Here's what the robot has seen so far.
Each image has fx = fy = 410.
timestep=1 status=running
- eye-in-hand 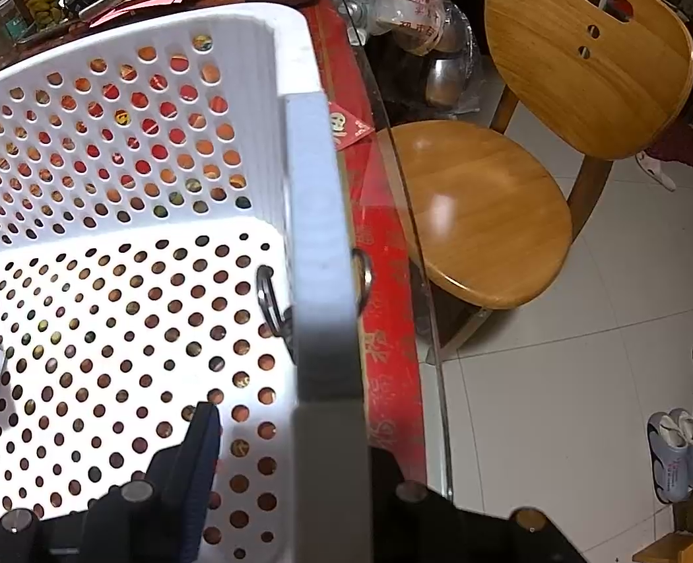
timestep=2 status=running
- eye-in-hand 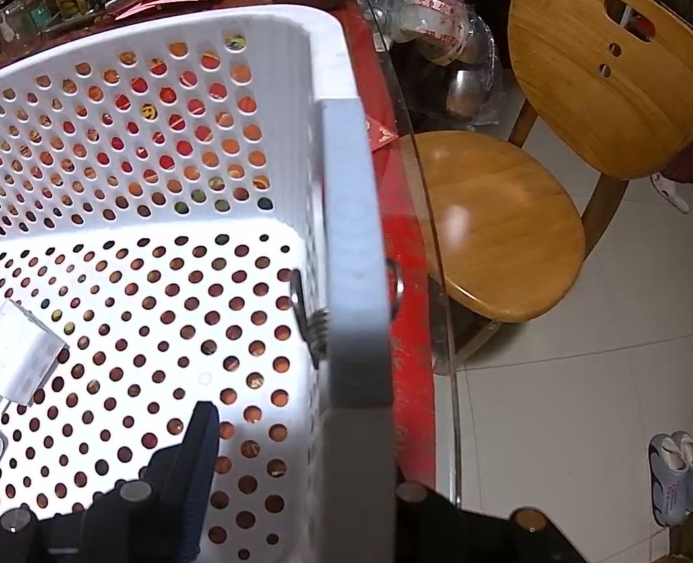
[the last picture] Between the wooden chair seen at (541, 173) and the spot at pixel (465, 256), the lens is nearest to the spot at pixel (465, 256).
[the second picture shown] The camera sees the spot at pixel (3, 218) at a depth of 188 millimetres.
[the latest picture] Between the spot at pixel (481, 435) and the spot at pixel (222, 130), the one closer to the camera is the spot at pixel (222, 130).
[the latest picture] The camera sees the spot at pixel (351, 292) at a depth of 67 millimetres.
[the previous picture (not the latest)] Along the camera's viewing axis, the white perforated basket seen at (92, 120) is 148 millimetres out.
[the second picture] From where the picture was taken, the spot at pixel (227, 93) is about 152 millimetres away.
